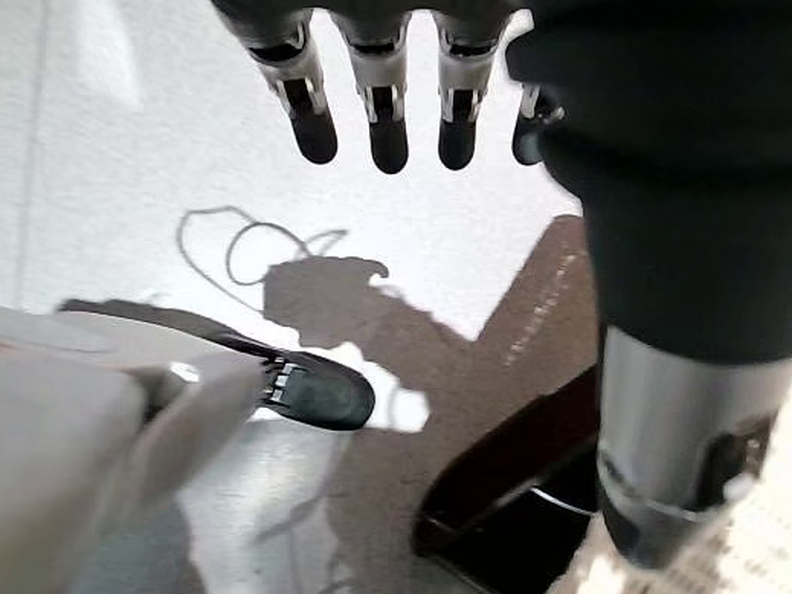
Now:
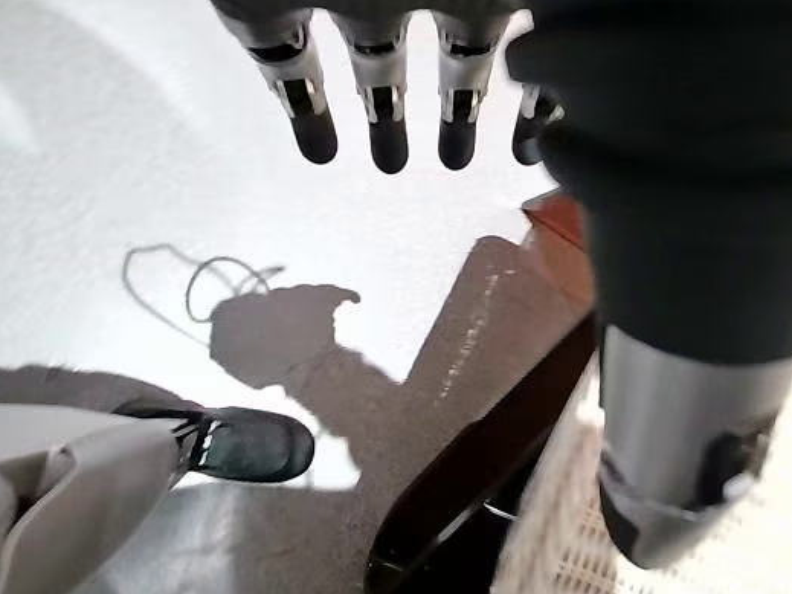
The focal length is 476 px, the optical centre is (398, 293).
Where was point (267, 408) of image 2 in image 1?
[334, 359]
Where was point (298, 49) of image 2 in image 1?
on the gripper
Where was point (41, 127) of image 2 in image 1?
[153, 70]
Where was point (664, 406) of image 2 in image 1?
on the gripper
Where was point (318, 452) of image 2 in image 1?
[376, 408]
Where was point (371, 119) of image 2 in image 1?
on the gripper
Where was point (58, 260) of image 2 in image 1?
[160, 198]
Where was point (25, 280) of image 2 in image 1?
[129, 214]
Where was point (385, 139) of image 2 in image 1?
on the gripper
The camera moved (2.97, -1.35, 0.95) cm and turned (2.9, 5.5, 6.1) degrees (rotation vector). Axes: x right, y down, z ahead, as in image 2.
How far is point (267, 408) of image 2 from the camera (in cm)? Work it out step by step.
Same point in image 1: (334, 359)
Lens distortion: small
Corrected for the turn = (334, 359) rotated by (-2.9, -5.5, -6.1) degrees = (295, 394)
Disparity in x = 295 - 267 = 28 px
Pixels from centre = 295 - 398 = -103 px
Depth = (focal length · move right - pixels from centre · move ahead) / disparity = (476 · 2.97 - (-103) · 0.95) / 28 = (1413.72 - (-97.85)) / 28 = 1511.57 / 28 = 54.0 cm
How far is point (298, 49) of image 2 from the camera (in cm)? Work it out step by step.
Same point in image 1: it moves with the camera, so can't triangulate
Depth by eye ≈ 12.4 cm
